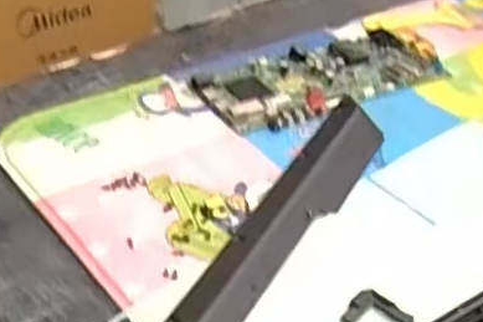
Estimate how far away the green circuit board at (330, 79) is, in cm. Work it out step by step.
Endpoints: (212, 111), (431, 44)
Actual size ~ 24.4 cm
Size in the image = sqrt((431 - 212)**2 + (111 - 44)**2) = 229 px
Focal length ~ 750 px
Distance = focal length * actual size / size in the image = 750 * 24.4 / 229 = 79.9 cm
